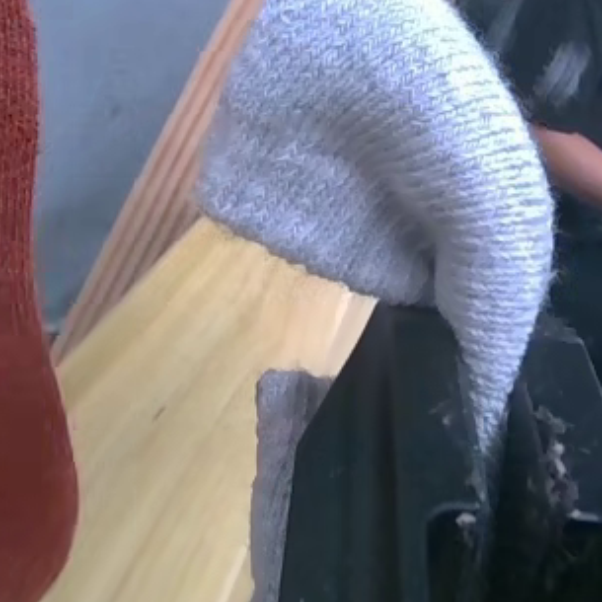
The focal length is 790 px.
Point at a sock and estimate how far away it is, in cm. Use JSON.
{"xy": [374, 154], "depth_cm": 7.3}
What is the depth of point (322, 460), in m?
0.07
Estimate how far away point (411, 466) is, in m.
0.06
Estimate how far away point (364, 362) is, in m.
0.07
